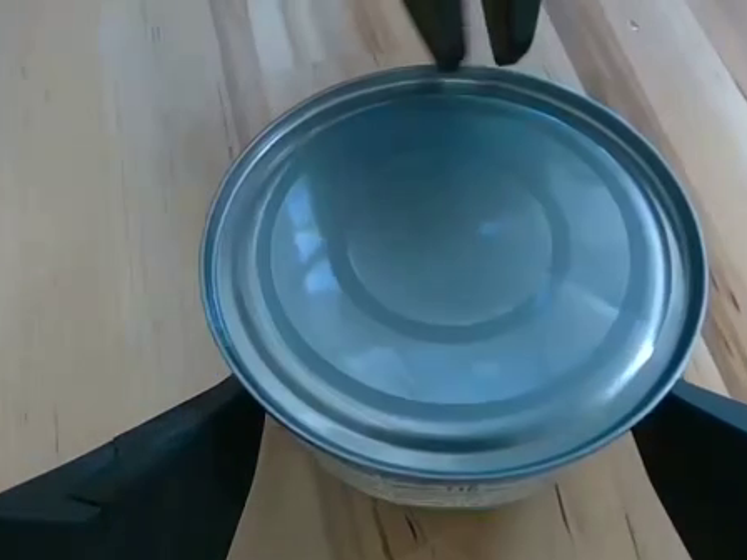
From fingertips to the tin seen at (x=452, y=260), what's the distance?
Looks like 0.031m.
